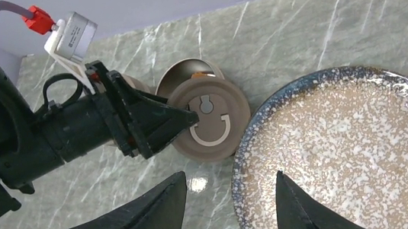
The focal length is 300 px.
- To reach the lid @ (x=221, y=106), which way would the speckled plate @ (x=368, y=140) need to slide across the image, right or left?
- Left.
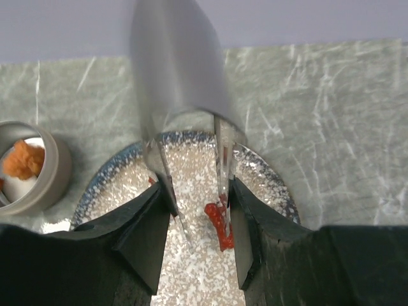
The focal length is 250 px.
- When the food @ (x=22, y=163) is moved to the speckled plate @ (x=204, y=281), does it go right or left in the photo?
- Right.
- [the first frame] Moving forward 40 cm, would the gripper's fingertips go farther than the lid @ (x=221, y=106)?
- Yep.
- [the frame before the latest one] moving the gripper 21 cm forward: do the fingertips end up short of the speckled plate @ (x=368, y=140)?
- Nope.
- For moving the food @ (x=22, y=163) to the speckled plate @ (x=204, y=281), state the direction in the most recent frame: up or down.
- Down.
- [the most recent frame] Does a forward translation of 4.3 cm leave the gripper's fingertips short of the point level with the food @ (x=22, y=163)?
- Yep.
